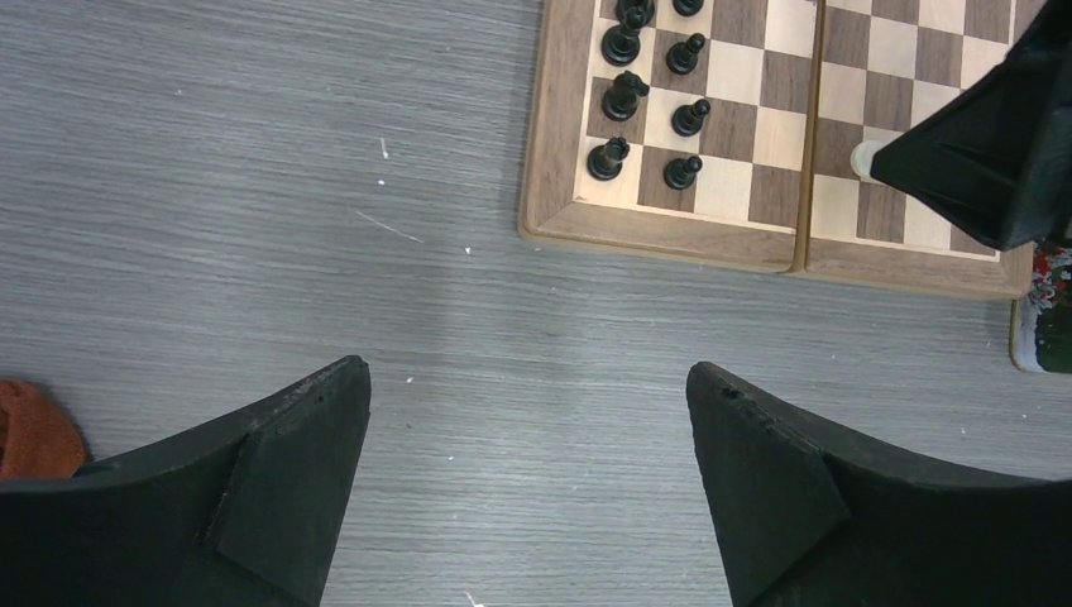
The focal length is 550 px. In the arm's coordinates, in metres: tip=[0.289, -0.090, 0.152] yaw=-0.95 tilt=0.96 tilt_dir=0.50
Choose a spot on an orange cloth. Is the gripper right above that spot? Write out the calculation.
Orange cloth: at (42, 449)
Spot straight below the gripper: (484, 361)
Offset right in the picture ≈ -0.194 m
Offset up in the picture ≈ -0.039 m
Picture right, in the arm's axes = (cos(yaw), sin(yaw)) = (cos(-0.95), sin(-0.95)) = (0.582, -0.813)
Picture up, in the arm's axes = (-sin(yaw), cos(yaw)) = (0.813, 0.582)
Move = offset right × picture right + offset up × picture up = -0.194 × (0.582, -0.813) + (-0.039) × (0.813, 0.582) = (-0.145, 0.135) m
Target = tip + move = (0.289, -0.090) + (-0.145, 0.135) = (0.144, 0.045) m
Length of the move = √((-0.145)² + 0.135²) = 0.198 m
Lined up (within 0.02 m)? 0.198 ≥ 0.02, so no
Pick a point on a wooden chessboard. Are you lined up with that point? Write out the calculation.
Wooden chessboard: at (742, 221)
Spot straight below the gripper: (484, 361)
Offset right in the picture ≈ 0.129 m
Offset up in the picture ≈ 0.072 m
Picture right, in the arm's axes = (cos(yaw), sin(yaw)) = (cos(-0.95), sin(-0.95)) = (0.582, -0.813)
Picture up, in the arm's axes = (-sin(yaw), cos(yaw)) = (0.813, 0.582)
Move = offset right × picture right + offset up × picture up = 0.129 × (0.582, -0.813) + 0.072 × (0.813, 0.582) = (0.134, -0.063) m
Target = tip + move = (0.289, -0.090) + (0.134, -0.063) = (0.423, -0.153) m
Length of the move = √(0.134² + (-0.063)²) = 0.148 m
Lined up (within 0.02 m)? 0.148 ≥ 0.02, so no
